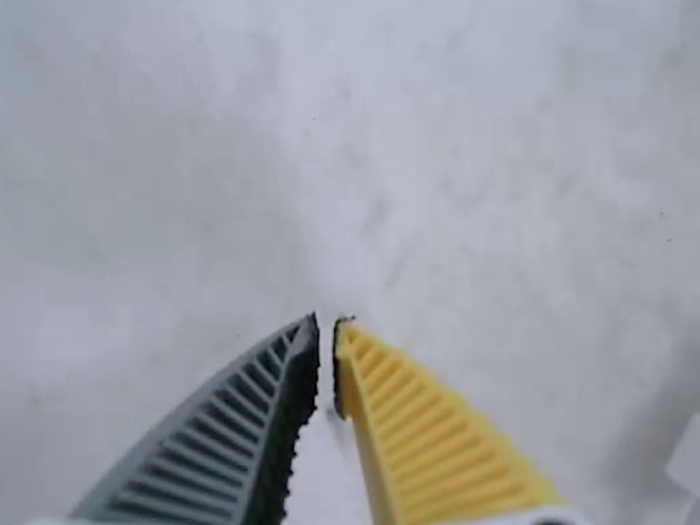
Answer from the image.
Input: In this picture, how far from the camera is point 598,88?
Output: about 14.1 centimeters
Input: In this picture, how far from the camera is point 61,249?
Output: about 15.3 centimeters
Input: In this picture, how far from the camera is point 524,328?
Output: about 14.9 centimeters
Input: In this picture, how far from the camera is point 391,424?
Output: about 10.3 centimeters
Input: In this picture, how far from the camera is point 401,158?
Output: about 14.5 centimeters
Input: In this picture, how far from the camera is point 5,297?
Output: about 15.5 centimeters
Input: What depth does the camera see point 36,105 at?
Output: about 14.8 centimeters
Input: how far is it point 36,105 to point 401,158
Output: about 9.0 centimeters
